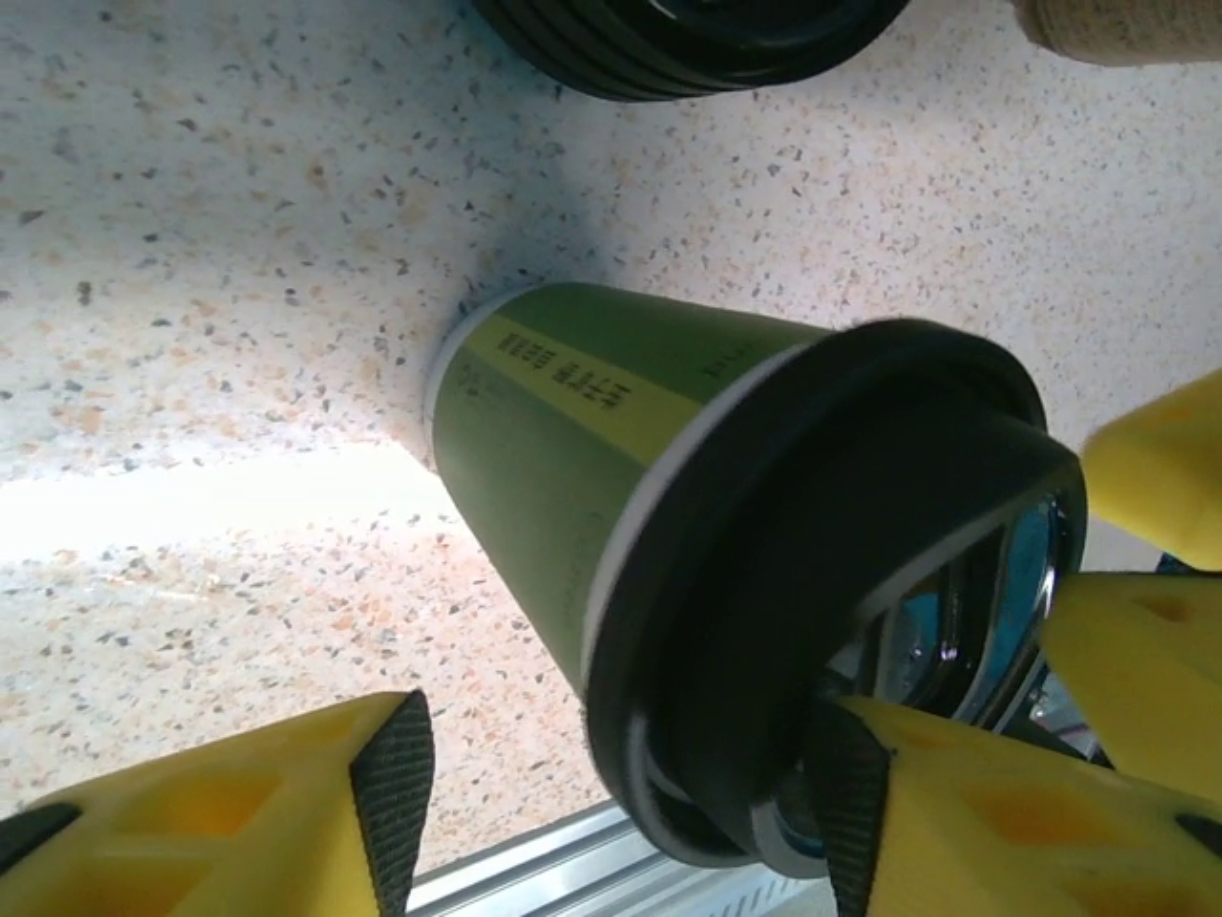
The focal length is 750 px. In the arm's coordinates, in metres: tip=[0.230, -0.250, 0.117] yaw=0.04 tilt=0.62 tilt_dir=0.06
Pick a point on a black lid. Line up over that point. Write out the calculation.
Black lid: at (841, 554)
Where the gripper would land: (620, 730)
Error right in the picture ≈ 0.021 m
Error up in the picture ≈ 0.025 m
Picture right, in the arm's axes = (cos(yaw), sin(yaw)) = (cos(0.04), sin(0.04)) = (0.999, 0.040)
Picture up, in the arm's axes = (-sin(yaw), cos(yaw)) = (-0.040, 0.999)
Move = error right × picture right + error up × picture up = 0.021 × (0.999, 0.040) + 0.025 × (-0.040, 0.999) = (0.020, 0.026) m
Target = tip + move = (0.230, -0.250) + (0.020, 0.026) = (0.250, -0.224) m
Length of the move = √(0.020² + 0.026²) = 0.033 m
Lined up before moving (within 0.02 m)? 0.033 ≥ 0.02, so no
